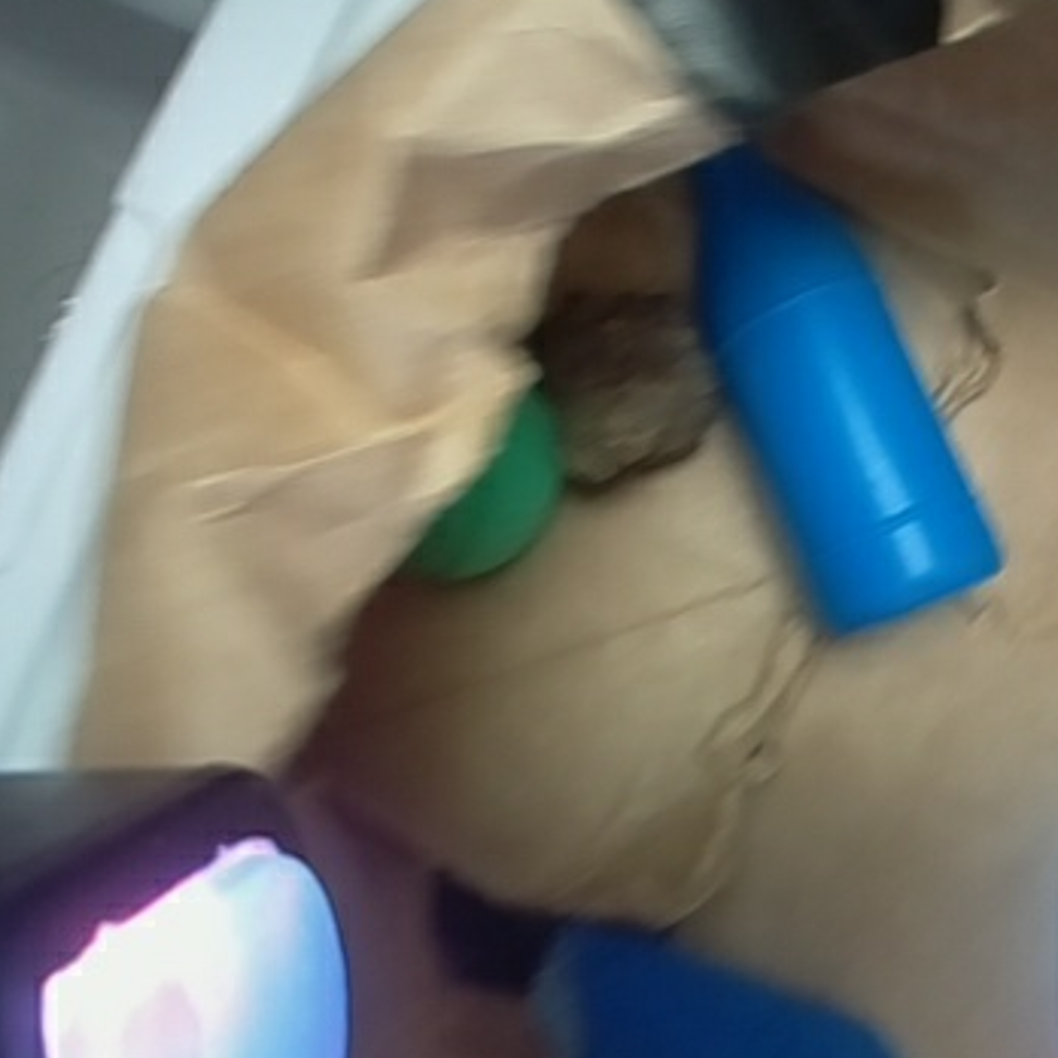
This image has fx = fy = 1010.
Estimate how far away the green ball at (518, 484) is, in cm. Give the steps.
Real span ~ 3.3 cm
Edge pixels: (450, 579), (559, 429)
Span in the image = sqrt((559 - 450)**2 + (579 - 429)**2) = 185 px
Distance from the camera = focal length * real span / span in the image = 1010 * 3.3 / 185 = 18.0 cm
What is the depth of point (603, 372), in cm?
17.7
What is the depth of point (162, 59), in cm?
24.5
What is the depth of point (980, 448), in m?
0.197
